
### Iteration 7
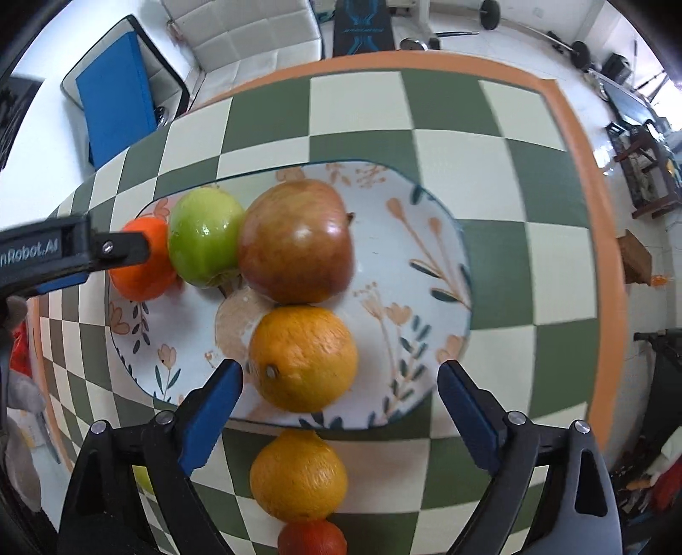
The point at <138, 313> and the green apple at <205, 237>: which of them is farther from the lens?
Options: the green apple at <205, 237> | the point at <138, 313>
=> the point at <138, 313>
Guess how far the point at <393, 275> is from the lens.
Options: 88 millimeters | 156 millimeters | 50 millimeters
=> 156 millimeters
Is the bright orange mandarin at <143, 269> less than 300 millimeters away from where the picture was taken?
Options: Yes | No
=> Yes
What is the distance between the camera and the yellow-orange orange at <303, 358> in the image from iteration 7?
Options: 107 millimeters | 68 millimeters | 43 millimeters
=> 107 millimeters
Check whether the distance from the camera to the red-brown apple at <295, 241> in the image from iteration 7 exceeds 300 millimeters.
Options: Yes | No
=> No

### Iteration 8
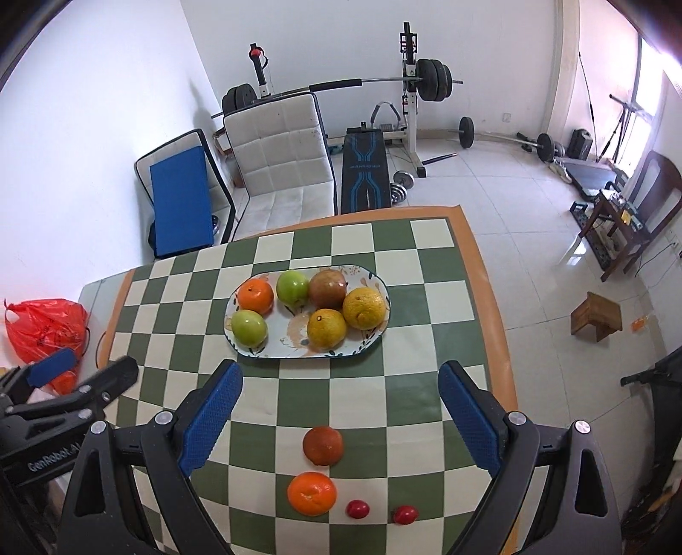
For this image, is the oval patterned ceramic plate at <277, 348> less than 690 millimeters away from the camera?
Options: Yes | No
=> Yes
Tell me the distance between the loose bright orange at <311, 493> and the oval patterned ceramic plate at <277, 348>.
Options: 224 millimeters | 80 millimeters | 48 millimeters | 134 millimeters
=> 224 millimeters
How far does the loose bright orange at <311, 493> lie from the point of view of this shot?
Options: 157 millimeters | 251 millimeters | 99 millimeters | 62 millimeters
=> 251 millimeters
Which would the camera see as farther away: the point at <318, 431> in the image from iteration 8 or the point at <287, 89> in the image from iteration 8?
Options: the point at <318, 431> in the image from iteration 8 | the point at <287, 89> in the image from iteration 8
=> the point at <287, 89> in the image from iteration 8

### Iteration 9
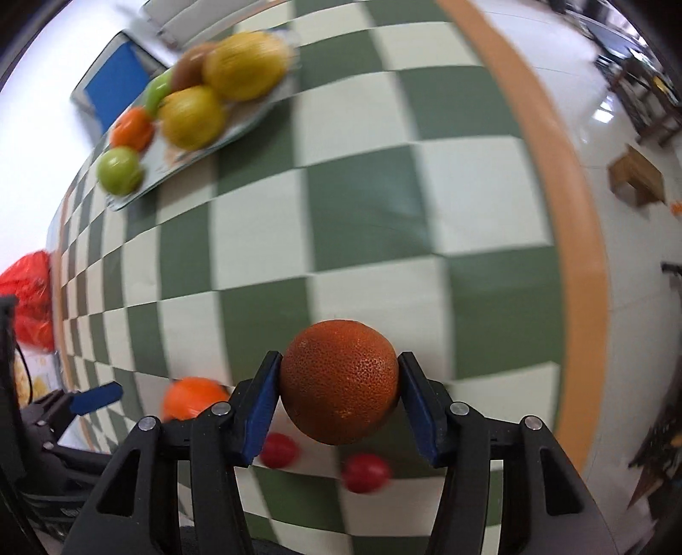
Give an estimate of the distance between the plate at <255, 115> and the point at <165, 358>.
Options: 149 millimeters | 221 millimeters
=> 221 millimeters
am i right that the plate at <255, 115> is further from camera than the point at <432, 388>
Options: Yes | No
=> Yes
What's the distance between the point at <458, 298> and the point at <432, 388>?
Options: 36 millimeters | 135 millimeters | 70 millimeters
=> 70 millimeters

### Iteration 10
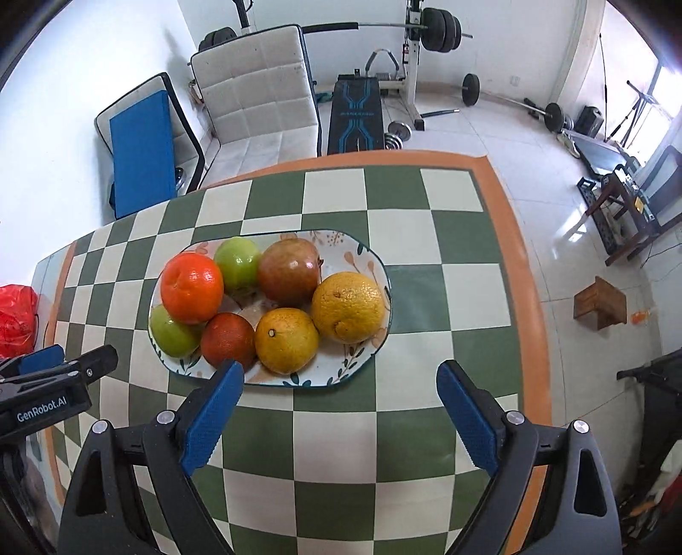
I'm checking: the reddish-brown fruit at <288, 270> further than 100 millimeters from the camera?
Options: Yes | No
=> Yes
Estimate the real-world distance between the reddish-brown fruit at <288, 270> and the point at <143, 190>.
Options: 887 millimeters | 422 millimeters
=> 887 millimeters
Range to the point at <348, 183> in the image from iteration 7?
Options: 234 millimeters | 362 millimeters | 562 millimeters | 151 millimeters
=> 151 millimeters
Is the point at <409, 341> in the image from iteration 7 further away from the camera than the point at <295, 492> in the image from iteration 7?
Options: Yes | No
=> Yes
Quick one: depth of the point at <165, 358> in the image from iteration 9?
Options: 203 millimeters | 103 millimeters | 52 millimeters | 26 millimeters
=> 203 millimeters
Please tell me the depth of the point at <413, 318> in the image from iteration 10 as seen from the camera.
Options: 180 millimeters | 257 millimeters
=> 257 millimeters
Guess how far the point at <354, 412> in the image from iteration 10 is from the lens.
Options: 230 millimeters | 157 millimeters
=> 230 millimeters
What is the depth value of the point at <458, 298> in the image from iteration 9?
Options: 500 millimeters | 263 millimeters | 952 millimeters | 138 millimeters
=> 138 millimeters
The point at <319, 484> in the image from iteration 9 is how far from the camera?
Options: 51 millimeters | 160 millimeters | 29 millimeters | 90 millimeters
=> 160 millimeters
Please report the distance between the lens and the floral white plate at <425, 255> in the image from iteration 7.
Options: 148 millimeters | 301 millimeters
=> 148 millimeters
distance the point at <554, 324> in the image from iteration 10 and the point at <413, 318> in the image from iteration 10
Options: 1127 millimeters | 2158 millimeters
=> 1127 millimeters
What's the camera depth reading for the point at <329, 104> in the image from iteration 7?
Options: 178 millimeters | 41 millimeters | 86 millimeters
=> 178 millimeters
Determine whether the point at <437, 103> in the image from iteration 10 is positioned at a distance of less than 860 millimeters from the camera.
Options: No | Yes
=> No
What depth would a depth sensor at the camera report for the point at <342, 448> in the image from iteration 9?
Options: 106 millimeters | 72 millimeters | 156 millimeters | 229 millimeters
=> 156 millimeters
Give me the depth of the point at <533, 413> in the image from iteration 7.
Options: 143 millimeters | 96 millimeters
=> 143 millimeters
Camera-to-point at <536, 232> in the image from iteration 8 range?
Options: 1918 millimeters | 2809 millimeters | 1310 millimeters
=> 1310 millimeters
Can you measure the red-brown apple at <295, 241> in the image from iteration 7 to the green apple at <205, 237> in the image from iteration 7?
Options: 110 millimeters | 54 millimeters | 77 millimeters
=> 54 millimeters
